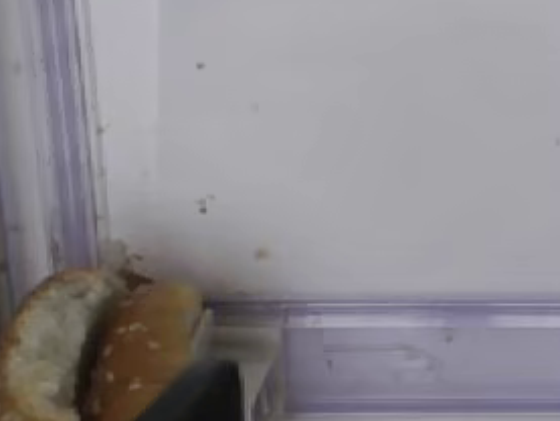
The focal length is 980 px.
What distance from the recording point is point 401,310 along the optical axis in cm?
27.4

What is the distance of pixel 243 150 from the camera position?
0.266m

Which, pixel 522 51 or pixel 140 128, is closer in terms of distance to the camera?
pixel 522 51

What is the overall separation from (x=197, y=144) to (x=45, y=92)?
0.134ft

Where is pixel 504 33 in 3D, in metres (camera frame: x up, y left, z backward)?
(0.045, -0.057, -0.246)

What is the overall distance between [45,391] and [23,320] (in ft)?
0.078

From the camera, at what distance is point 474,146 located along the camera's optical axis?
10.10 inches

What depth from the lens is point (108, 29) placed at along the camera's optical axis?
0.261 m

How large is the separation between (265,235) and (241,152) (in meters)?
0.024

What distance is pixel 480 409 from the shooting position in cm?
28.1

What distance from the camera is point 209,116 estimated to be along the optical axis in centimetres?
26.4

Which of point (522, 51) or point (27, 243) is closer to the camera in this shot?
point (522, 51)

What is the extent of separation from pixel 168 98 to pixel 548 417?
139 millimetres

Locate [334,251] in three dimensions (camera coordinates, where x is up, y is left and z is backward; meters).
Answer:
(-0.011, -0.015, -0.271)

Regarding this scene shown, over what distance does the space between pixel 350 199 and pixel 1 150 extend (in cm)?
9.3

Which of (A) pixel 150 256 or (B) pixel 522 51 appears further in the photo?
(A) pixel 150 256

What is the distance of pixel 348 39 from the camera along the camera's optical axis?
25.2cm

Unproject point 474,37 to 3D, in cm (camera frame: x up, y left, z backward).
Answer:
(4.4, -4.9, -24.8)

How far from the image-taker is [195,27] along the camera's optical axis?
0.844 ft

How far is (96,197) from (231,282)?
43 millimetres

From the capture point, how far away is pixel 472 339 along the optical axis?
27.4cm
